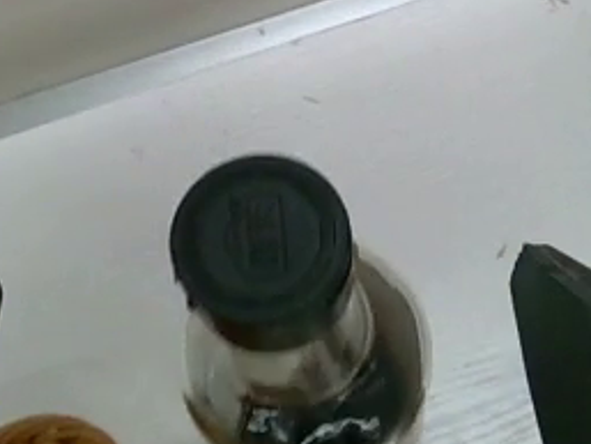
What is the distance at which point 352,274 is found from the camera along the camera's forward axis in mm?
159

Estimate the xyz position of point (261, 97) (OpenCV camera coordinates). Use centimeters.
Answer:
(-1.7, -6.2, 44.9)

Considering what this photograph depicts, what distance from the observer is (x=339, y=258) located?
15.3 centimetres

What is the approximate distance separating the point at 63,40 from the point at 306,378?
1.063 ft

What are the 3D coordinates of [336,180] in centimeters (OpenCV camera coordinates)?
(1.9, -2.0, 42.7)

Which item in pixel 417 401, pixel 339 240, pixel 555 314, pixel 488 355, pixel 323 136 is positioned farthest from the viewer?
pixel 323 136

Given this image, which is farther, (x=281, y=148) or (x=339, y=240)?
(x=281, y=148)

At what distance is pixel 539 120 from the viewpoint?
1.407 feet

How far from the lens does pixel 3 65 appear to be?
18.01 inches

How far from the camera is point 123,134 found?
44.9 centimetres

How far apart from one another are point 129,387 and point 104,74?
168 mm

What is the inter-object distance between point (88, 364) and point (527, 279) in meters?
0.297

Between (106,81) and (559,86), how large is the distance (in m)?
0.229

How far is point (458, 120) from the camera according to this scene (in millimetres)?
433

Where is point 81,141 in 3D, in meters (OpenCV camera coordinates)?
(-0.107, -0.041, 0.450)

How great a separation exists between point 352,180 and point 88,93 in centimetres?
14.7

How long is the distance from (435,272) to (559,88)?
0.367 feet

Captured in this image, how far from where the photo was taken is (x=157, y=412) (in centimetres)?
39.5

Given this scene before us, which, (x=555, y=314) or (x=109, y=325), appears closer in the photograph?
(x=555, y=314)

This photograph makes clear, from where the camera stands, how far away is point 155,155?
443mm

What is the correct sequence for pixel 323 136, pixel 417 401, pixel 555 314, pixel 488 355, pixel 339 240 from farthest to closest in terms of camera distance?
pixel 323 136
pixel 488 355
pixel 417 401
pixel 339 240
pixel 555 314

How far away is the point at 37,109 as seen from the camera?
0.463 m

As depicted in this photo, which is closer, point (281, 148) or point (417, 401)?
point (417, 401)
